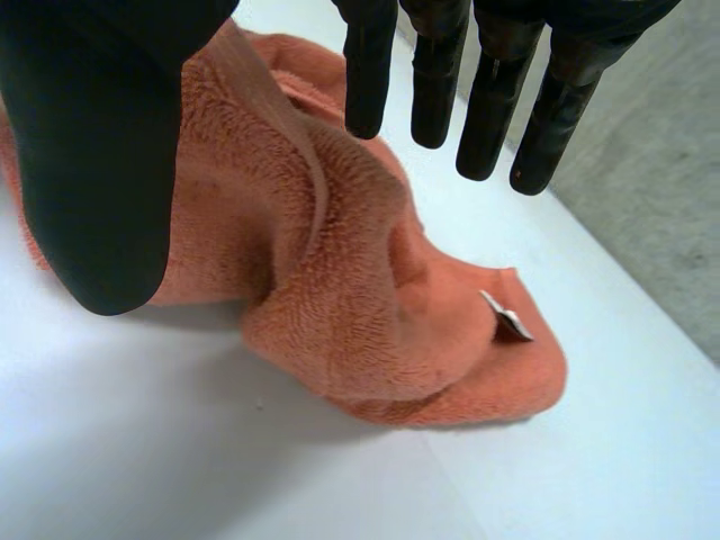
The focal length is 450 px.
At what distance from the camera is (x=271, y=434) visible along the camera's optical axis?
7.39 inches

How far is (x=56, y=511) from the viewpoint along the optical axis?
13.9 centimetres

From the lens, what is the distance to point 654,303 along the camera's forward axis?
61.0 cm

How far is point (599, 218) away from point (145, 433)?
673 millimetres

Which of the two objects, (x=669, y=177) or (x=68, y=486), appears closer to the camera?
(x=68, y=486)

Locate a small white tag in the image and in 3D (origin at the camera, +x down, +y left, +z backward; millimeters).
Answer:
(515, 324), at (39, -107, -297)

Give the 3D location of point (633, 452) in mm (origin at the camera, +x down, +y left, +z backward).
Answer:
(140, -209, -329)

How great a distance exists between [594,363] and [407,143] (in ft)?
1.005

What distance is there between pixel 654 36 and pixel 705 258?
0.989ft

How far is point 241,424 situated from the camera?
0.184 m

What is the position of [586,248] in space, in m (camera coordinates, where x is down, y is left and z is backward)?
(-0.025, -0.319, -0.609)

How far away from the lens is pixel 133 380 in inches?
6.85

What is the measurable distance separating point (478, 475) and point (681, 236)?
540 millimetres

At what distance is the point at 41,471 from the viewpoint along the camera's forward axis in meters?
0.143

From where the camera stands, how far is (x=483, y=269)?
0.364 metres

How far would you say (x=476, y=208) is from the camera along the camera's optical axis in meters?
0.496

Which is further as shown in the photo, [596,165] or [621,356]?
[596,165]

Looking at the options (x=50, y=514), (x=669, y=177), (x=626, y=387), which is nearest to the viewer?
(x=50, y=514)
